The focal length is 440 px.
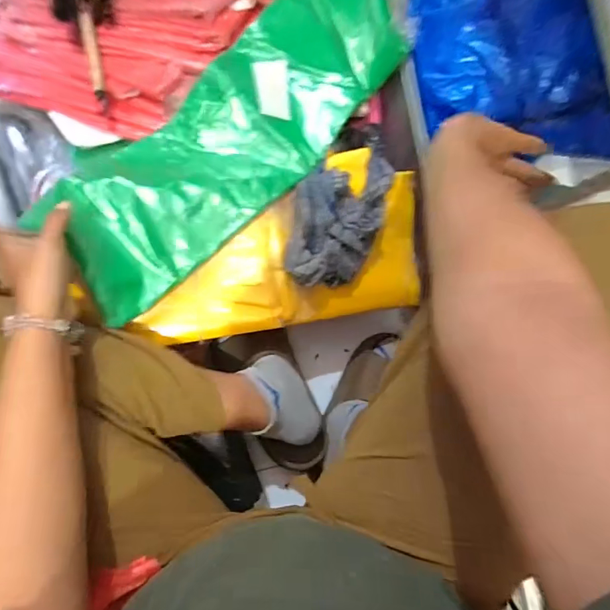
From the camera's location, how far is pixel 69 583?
0.26 metres

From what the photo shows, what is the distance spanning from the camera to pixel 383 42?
609 mm

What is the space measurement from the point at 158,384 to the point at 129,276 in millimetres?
121

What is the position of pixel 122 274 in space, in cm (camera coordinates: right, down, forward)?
(-19.7, -3.1, 45.9)

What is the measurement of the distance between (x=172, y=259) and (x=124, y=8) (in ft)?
1.06

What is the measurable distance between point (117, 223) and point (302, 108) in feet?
0.85

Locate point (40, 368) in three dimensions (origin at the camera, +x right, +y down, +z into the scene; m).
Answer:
(-0.206, 0.049, 0.320)

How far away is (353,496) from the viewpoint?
37.1cm

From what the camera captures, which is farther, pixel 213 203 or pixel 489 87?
pixel 489 87

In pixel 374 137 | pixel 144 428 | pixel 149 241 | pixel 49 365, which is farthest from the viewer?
pixel 374 137

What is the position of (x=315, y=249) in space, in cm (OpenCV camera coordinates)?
(0.8, -6.2, 52.2)

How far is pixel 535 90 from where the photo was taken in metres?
0.56

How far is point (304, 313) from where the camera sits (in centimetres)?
55.8

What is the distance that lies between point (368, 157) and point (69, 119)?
0.36m

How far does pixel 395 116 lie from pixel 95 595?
0.66 metres

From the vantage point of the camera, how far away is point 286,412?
524mm

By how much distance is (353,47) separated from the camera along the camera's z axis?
0.63 m

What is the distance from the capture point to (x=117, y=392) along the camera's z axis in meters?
0.41

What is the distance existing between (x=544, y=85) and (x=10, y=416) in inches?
25.13

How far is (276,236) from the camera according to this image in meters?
0.53

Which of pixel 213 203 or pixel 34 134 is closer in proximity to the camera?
pixel 213 203

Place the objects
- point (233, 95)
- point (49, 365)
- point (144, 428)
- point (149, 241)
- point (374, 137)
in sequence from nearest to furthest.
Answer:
point (49, 365) < point (144, 428) < point (149, 241) < point (233, 95) < point (374, 137)
